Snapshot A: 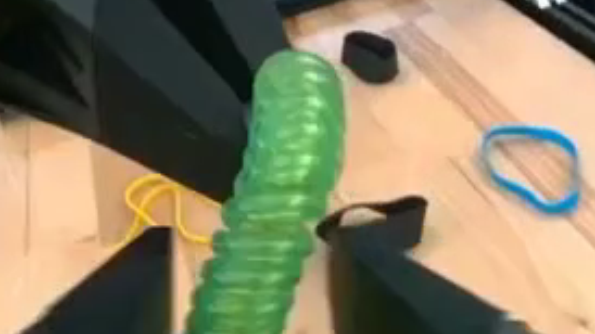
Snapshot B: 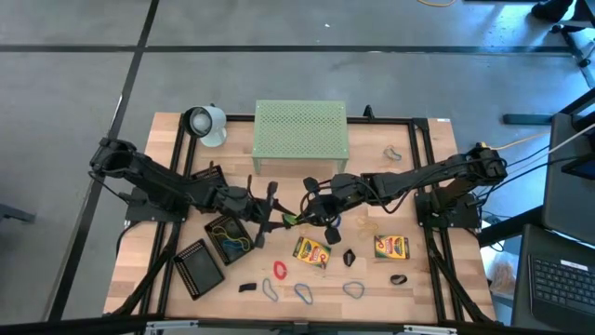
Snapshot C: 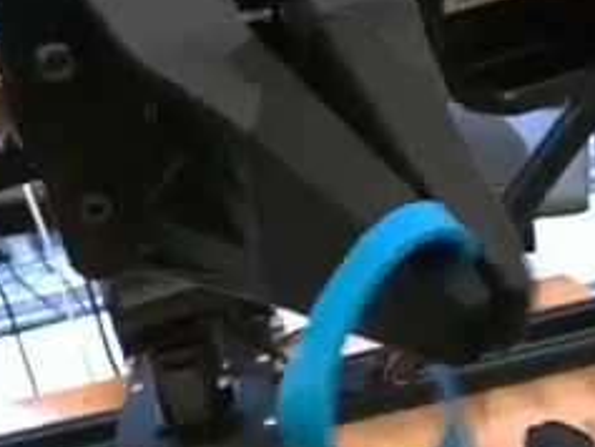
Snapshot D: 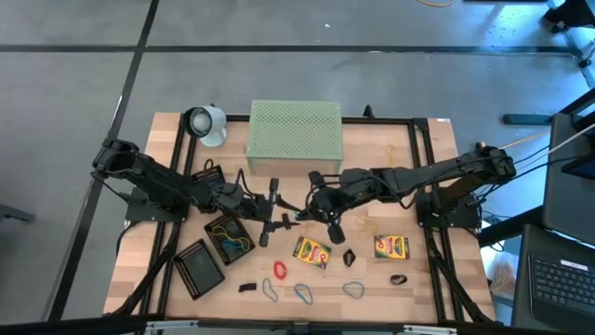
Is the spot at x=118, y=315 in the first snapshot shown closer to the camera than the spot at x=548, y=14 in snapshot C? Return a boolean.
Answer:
true
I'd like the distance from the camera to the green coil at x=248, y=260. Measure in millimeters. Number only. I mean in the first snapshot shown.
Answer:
86
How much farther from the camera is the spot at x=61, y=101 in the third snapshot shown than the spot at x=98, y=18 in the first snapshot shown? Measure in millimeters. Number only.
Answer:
24
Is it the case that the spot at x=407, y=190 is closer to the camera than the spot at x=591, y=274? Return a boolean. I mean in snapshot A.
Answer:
false
